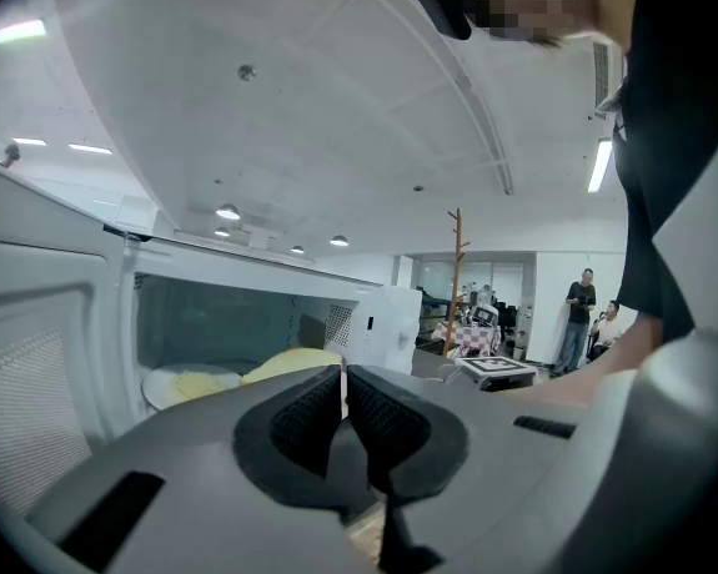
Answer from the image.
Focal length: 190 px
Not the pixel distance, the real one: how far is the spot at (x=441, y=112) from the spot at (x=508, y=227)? 8.7 ft
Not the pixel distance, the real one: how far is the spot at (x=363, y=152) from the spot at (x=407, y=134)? 3.0 ft
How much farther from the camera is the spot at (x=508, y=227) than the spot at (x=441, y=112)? 4.4 ft
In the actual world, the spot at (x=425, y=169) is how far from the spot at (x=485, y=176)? 4.1 ft
